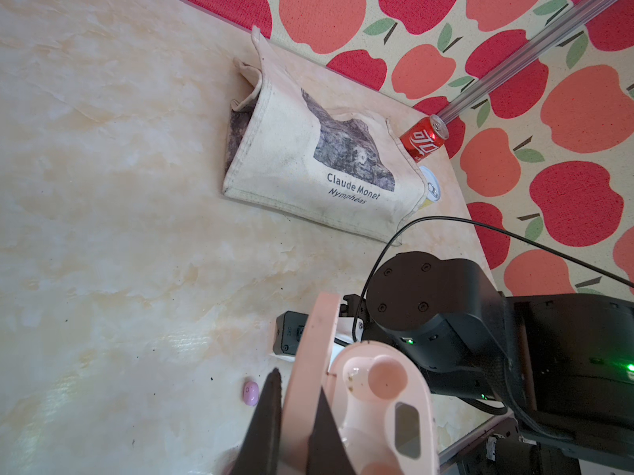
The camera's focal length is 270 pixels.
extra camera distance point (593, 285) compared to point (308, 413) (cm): 56.9
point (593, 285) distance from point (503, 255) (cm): 17.2
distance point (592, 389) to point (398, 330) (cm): 10.3
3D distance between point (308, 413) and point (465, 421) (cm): 54.5
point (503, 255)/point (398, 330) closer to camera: point (398, 330)
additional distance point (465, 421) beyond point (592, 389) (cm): 32.4
